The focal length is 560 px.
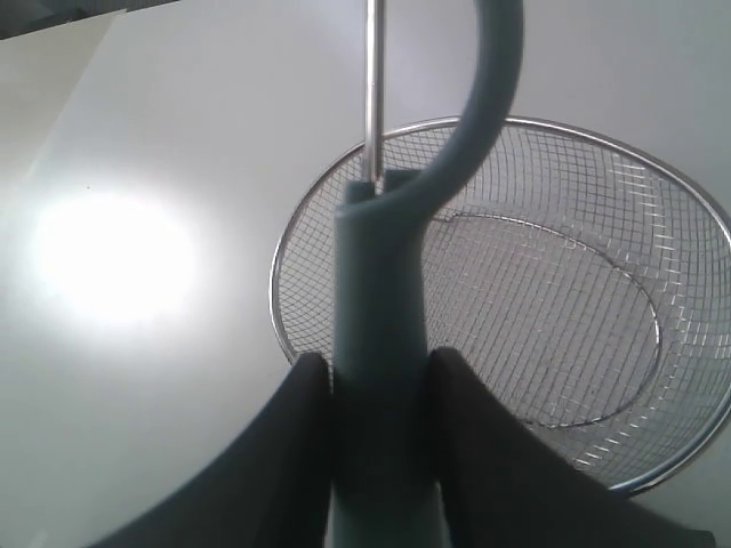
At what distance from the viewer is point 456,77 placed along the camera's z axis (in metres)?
0.490

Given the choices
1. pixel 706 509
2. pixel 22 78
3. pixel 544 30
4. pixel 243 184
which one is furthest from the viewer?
pixel 22 78

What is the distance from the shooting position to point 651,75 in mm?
388

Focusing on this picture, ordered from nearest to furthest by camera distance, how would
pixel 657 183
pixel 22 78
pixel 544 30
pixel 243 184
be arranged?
1. pixel 657 183
2. pixel 544 30
3. pixel 243 184
4. pixel 22 78

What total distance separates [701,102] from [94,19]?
109.2 cm

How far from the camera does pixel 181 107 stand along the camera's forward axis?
0.738m

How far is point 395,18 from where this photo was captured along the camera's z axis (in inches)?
22.59

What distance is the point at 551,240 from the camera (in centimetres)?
37.5

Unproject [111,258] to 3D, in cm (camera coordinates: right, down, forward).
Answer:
(-29.5, 1.1, 66.1)

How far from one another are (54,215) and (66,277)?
0.482 feet

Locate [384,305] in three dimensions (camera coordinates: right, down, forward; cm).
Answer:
(0.4, 1.0, 10.2)

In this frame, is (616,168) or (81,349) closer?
(616,168)

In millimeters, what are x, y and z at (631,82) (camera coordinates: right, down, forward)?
(185, -115, 394)

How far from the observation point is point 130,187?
0.712 meters

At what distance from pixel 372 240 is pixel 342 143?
1.456 ft

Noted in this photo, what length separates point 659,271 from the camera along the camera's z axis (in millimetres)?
329

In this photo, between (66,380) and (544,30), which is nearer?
(544,30)

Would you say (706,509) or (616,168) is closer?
(706,509)

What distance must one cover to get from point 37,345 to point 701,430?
26.21 inches

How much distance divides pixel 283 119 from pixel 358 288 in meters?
0.526

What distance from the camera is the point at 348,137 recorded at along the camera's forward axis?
1.744ft

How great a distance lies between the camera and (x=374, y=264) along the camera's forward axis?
0.101 meters

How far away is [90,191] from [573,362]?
675 millimetres
